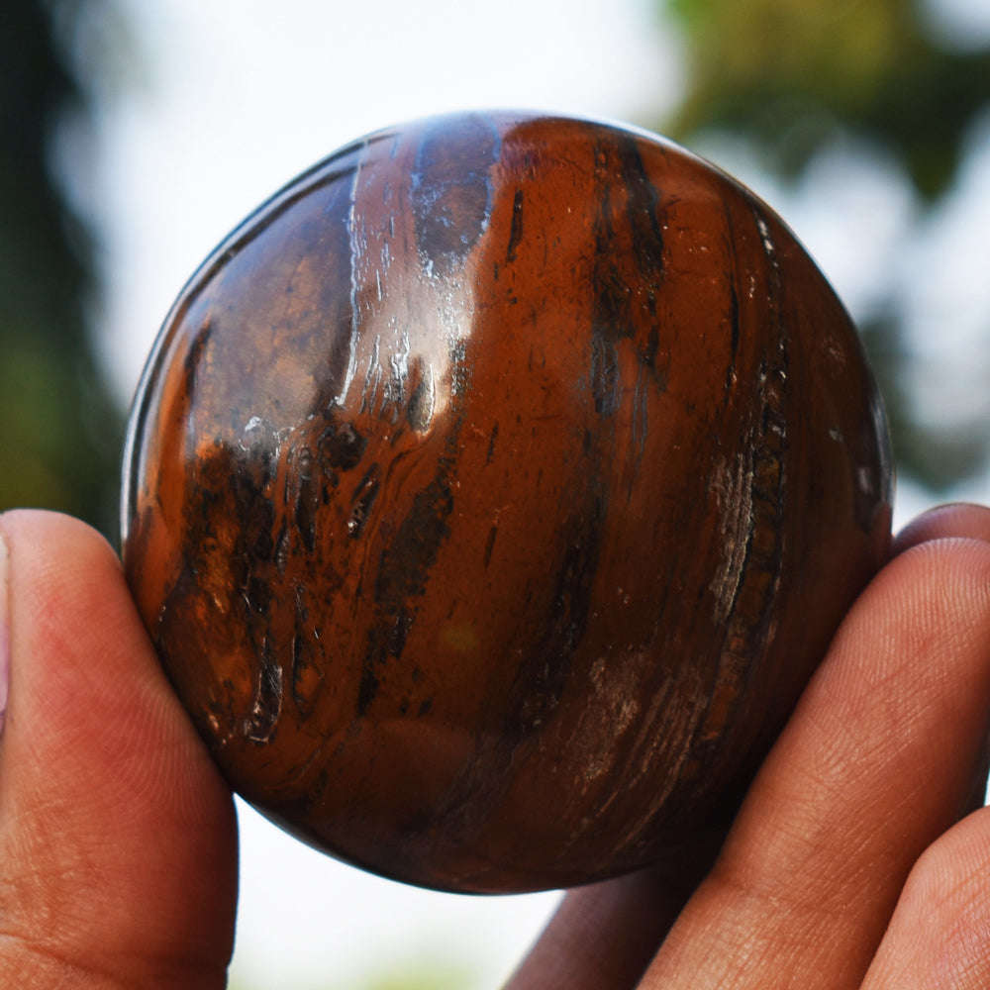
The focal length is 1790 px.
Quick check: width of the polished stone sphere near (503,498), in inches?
Just about 2.4 in.

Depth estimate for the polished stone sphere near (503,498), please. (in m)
0.134 m.

